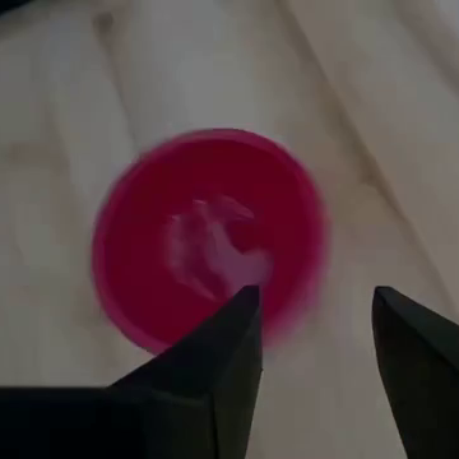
- forward gap from fingertips along the gripper's axis to the pink bowl located at (207, 236) (millimetres): 123
- lateral move to align with the pink bowl located at (207, 236) (millimetres; positive means right): -50
